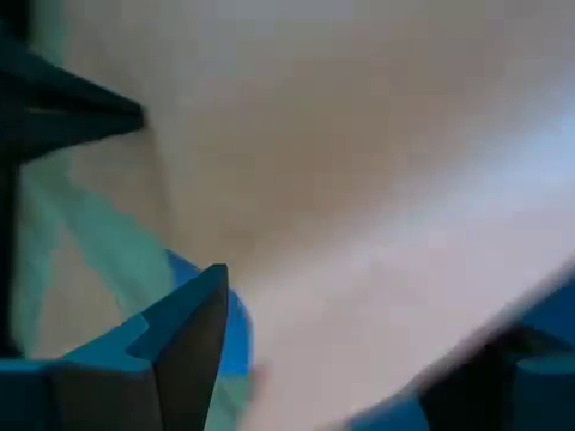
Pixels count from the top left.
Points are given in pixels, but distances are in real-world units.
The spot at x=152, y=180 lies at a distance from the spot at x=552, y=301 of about 0.190 meters.
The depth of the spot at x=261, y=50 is 0.157 meters.
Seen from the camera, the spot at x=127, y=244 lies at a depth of 0.247 meters.
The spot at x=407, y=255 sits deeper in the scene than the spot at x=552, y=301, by 0.023 meters.
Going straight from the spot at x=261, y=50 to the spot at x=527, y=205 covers 0.111 meters.
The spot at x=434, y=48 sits 0.117 meters from the camera.
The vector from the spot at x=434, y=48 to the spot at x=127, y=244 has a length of 0.208 meters.
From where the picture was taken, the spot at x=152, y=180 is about 0.218 meters away.
